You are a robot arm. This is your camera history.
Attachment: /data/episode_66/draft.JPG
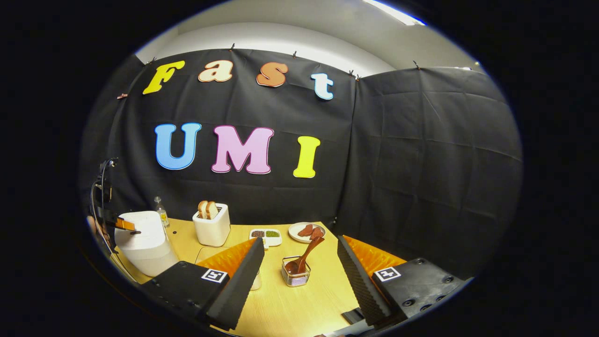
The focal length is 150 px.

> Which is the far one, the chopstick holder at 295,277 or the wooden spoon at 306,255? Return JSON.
{"answer": "wooden spoon"}
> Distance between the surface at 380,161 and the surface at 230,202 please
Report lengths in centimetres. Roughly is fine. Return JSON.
{"answer_cm": 106}
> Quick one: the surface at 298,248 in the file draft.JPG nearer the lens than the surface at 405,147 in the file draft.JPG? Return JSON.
{"answer": true}
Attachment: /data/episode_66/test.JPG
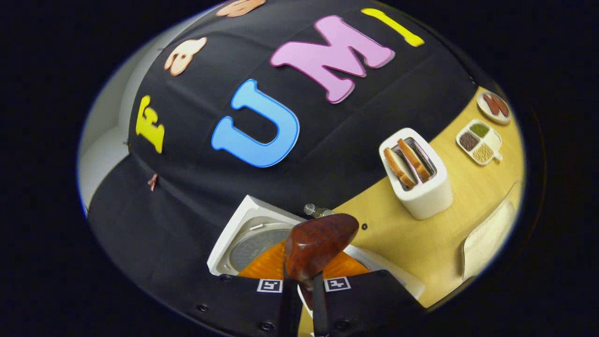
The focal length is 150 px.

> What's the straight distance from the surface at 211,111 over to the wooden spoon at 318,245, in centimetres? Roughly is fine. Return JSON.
{"answer_cm": 61}
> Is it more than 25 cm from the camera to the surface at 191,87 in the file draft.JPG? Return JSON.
{"answer": true}
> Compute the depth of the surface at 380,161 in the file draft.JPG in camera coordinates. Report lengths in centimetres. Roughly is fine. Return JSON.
{"answer_cm": 97}
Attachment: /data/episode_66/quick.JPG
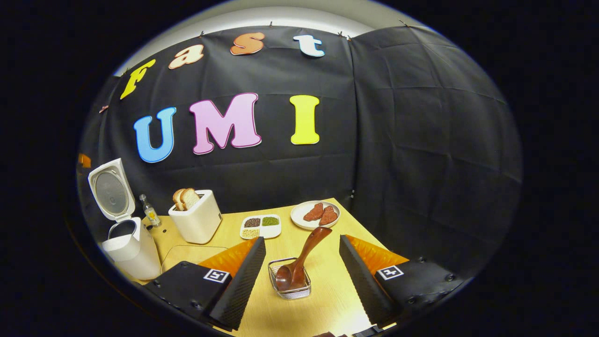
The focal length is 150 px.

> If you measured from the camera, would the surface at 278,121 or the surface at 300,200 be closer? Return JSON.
{"answer": "surface at 278,121"}
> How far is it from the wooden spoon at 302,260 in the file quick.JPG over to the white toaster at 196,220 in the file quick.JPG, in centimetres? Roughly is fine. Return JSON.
{"answer_cm": 38}
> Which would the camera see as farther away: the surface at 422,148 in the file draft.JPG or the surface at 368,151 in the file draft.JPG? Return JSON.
{"answer": "surface at 368,151 in the file draft.JPG"}
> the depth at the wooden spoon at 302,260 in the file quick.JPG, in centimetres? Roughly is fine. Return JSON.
{"answer_cm": 25}
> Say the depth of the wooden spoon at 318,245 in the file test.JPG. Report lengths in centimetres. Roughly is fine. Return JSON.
{"answer_cm": 7}
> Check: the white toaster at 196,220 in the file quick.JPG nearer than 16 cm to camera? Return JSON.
{"answer": false}
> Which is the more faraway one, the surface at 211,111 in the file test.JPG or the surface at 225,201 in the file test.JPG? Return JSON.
{"answer": "surface at 225,201 in the file test.JPG"}
